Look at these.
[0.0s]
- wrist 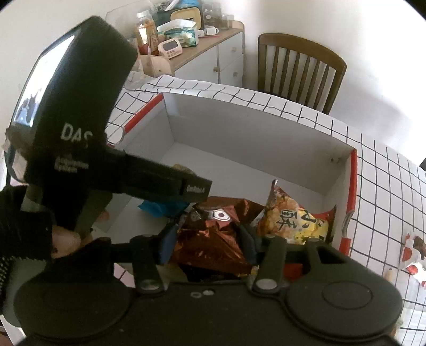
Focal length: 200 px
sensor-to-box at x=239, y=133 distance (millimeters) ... 259
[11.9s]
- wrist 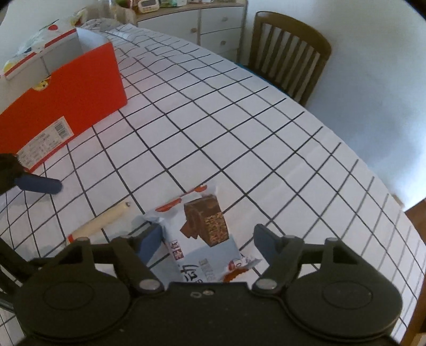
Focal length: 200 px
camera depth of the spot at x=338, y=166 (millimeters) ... 226
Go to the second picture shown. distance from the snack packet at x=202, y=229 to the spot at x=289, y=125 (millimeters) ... 195
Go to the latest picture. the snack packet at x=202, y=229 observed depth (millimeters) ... 154
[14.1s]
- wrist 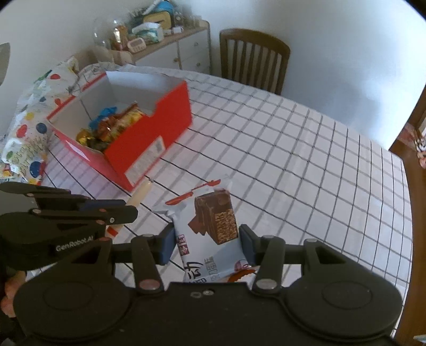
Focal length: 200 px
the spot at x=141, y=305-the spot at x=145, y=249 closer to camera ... spot at x=141, y=305
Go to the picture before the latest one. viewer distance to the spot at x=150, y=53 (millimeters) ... 353
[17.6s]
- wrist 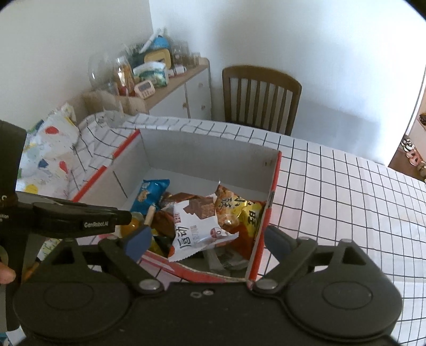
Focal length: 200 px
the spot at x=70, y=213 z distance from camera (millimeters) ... 119
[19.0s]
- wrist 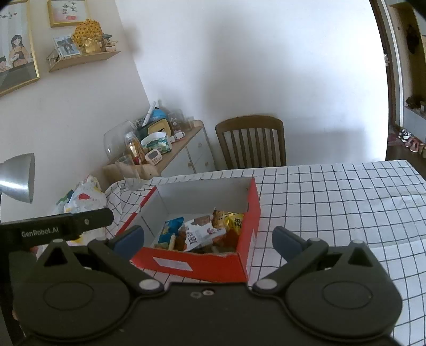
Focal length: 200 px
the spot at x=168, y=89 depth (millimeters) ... 1198
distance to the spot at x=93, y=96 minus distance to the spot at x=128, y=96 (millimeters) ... -242
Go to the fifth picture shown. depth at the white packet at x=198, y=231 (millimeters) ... 319
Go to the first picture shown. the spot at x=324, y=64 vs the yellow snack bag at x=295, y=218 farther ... spot at x=324, y=64
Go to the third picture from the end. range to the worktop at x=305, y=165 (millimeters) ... 341
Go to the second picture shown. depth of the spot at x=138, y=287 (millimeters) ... 53
